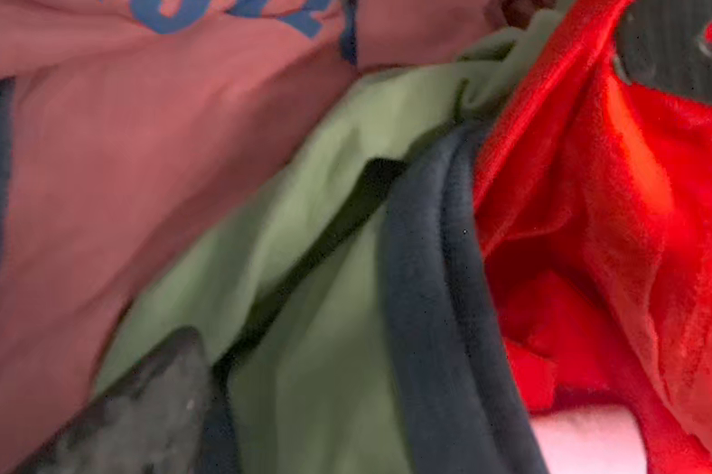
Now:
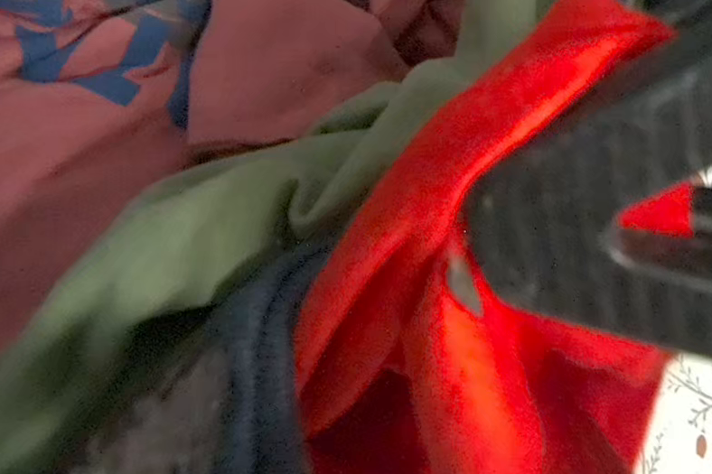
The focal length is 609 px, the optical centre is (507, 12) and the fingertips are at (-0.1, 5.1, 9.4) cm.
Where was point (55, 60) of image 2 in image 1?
[258, 2]
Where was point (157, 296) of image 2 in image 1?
[382, 142]
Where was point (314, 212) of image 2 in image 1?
[479, 100]
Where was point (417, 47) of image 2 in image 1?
[515, 13]
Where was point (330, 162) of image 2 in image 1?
[486, 70]
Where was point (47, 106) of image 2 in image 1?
[256, 34]
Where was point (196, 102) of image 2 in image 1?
[364, 37]
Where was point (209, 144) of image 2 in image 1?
[379, 65]
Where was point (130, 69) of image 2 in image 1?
[313, 12]
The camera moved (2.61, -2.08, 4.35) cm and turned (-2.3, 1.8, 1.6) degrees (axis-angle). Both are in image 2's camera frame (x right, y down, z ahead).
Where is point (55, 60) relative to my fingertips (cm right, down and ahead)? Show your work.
Same point in image 1: (258, 2)
Lens distortion: small
Without the rotation = (258, 2) rotated by (2.3, -1.8, -1.6) degrees = (235, -15)
Shift in x = 235 - 55 = 180 px
Pixels from centre = 235 - 507 = -272 px
Depth = (focal length * move right - pixels from centre * move ahead) / shift = (609 * 2.61 - (-272) * 4.35) / 180 = (1589.49 - (-1183.2)) / 180 = 2772.69 / 180 = 15.4 cm
Right of the camera = (x - centre x) * depth / focal length = (55 - 507) * 15.4 / 609 = -11.4 cm
Down from the camera = (y - centre y) * depth / focal length = (60 - 12) * 15.4 / 609 = 1.2 cm
Offset = (right, down, depth) - fingertips = (-11.4, 1.2, 15.4) - (-0.1, 5.1, 9.4) = (-11.3, -3.9, 6.0) cm
Between the fingers? no
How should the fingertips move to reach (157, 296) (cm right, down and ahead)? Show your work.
Same point in image 1: (382, 142)
Lens distortion: small
Without the rotation = (382, 142) rotated by (2.3, -1.8, -1.6) degrees = (366, 121)
Shift in x = 366 - 157 = 209 px
Pixels from centre = 366 - 507 = -141 px
Depth = (focal length * move right - pixels from centre * move ahead) / shift = (609 * 2.61 - (-141) * 4.35) / 209 = (1589.49 - (-613.35)) / 209 = 2202.84 / 209 = 10.5 cm
Right of the camera ≈ -6.0 cm
Down from the camera ≈ 4.6 cm
Offset = (right, down, depth) - fingertips = (-6.0, 4.6, 10.5) - (-0.1, 5.1, 9.4) = (-5.9, -0.5, 1.1) cm
Between the fingers? no
